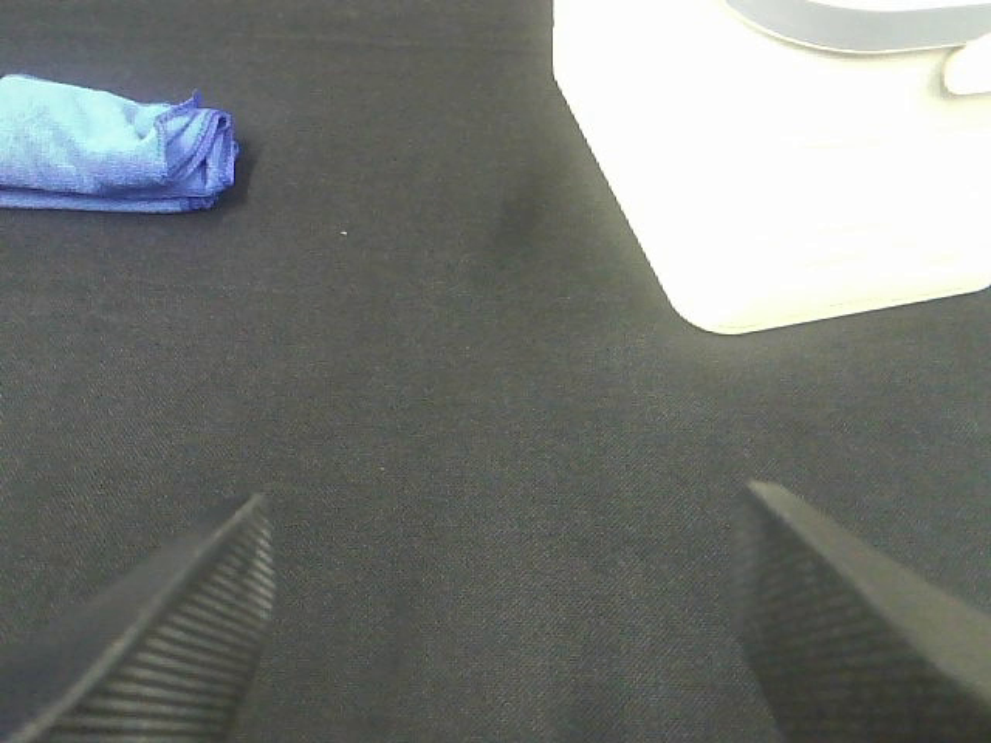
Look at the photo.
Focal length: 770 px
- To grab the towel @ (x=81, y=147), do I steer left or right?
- Left.
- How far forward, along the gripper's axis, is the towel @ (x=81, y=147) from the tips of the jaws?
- 0.364 m.
